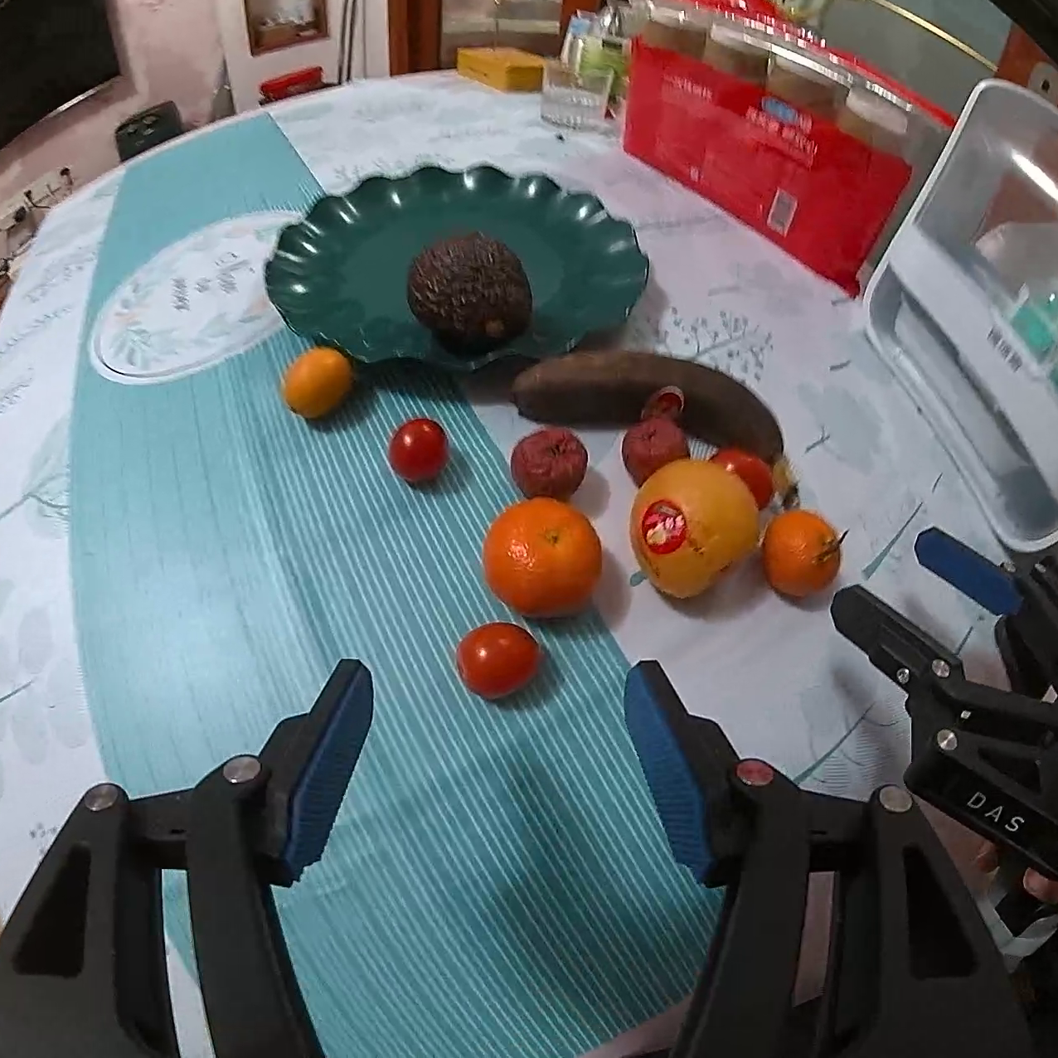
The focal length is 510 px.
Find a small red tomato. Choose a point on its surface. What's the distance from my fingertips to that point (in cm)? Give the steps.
Where the fingertips would meet: pixel (491, 676), depth ≈ 13.1 cm
Small red tomato: pixel (497, 655), depth ≈ 17.4 cm
Ahead = object depth - fingertip depth = 17.4 - 13.1 = 4.3 cm
Right of the fingertips ≈ 0.2 cm
Down from the fingertips ≈ 0.4 cm
Straight-line distance = √(ahead² + right² + down²) = √(4.3² + 0.2² + 0.4²) = 4.3 cm
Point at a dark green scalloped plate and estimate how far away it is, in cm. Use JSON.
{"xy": [336, 274], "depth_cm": 28.7}
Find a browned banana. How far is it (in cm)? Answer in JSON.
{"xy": [589, 385], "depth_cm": 22.8}
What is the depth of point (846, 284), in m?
0.345
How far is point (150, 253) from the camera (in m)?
0.321
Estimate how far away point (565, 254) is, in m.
0.307
